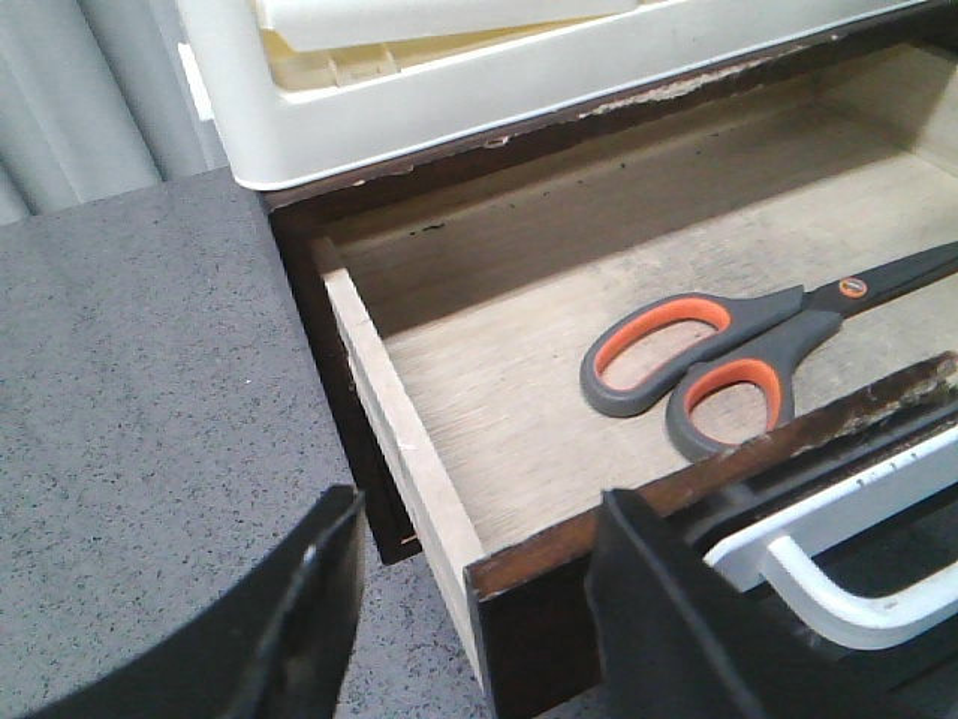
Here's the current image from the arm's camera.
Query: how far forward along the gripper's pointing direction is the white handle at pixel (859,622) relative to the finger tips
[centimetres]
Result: 3.9
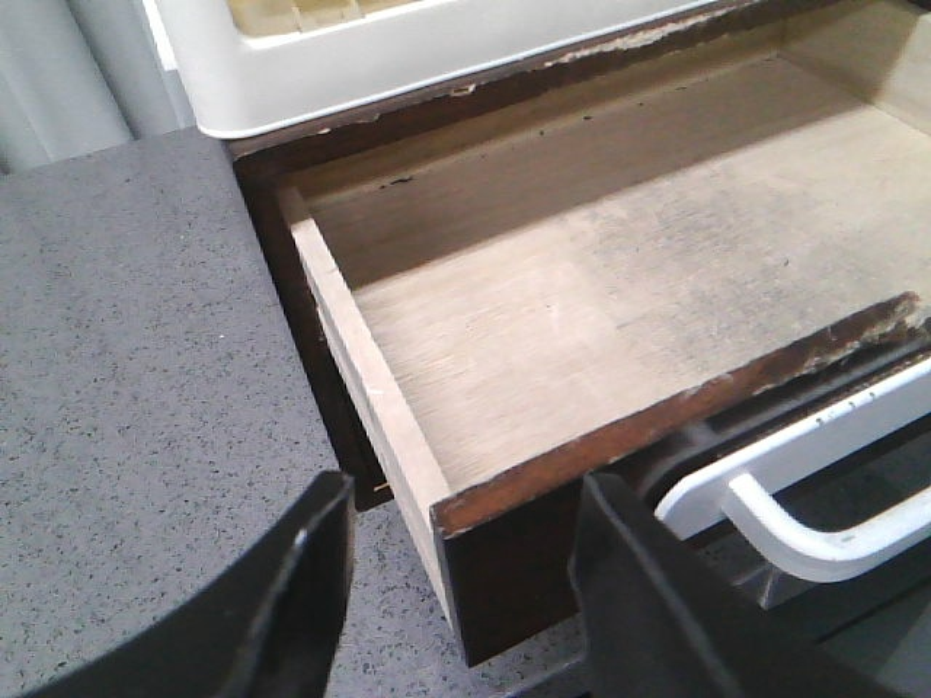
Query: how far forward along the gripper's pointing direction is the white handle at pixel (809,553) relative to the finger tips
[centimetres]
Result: 4.4
